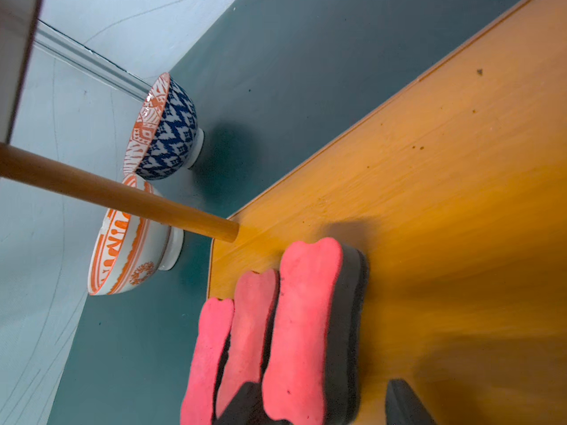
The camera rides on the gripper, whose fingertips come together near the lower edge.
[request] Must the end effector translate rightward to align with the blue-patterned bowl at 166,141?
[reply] No
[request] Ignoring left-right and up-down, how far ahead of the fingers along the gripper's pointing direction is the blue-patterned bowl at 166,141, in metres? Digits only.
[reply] 0.24
